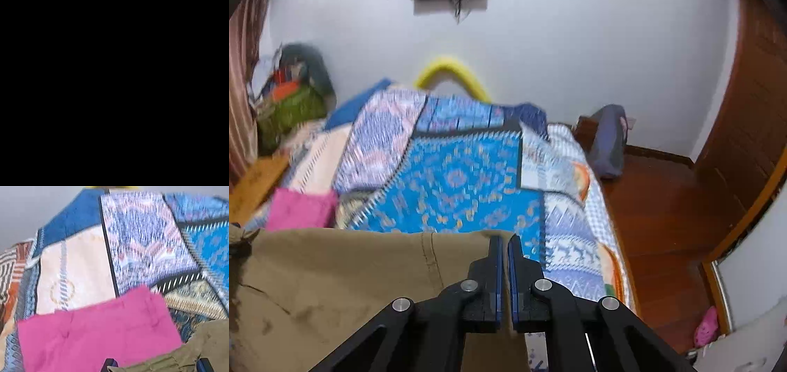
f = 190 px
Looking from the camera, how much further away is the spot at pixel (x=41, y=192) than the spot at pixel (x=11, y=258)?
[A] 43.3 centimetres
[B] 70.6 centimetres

A

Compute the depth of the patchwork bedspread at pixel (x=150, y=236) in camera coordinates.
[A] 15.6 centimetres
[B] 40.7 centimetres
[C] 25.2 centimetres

B

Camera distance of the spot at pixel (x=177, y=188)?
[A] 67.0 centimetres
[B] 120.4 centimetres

B

